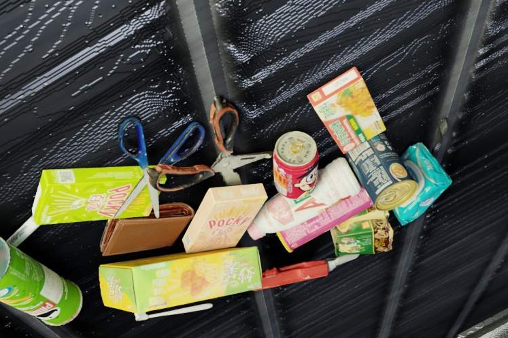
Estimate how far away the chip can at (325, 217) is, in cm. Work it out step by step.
Opposite edges: (282, 243), (369, 196)
Physical size across the view ≈ 17.3 cm
Size in pixels = √((369 - 282)² + (243 - 196)²) = 99 px
Focal length ≈ 620 px
Depth = focal length × physical size / size in pixels = 620 × 17.3 / 99 = 108.3 cm
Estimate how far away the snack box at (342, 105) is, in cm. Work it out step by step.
Opposite edges: (330, 81), (366, 140)
Physical size across the view ≈ 10.1 cm
Size in pixels = √((366 - 330)² + (140 - 81)²) = 69 px
Depth = focal length × physical size / size in pixels = 620 × 10.1 / 69 = 90.8 cm
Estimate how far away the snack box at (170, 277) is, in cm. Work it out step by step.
Opposite edges: (100, 292), (261, 267)
Physical size across the view ≈ 25.6 cm
Size in pixels = √((261 - 100)² + (292 - 267)²) = 163 px
Depth = focal length × physical size / size in pixels = 620 × 25.6 / 163 = 97.4 cm
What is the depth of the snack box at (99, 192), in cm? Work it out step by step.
Opposite edges: (33, 203), (149, 194)
Physical size across the view ≈ 15.2 cm
Size in pixels = √((149 - 33)² + (203 - 194)²) = 116 px
Depth = focal length × physical size / size in pixels = 620 × 15.2 / 116 = 81.2 cm
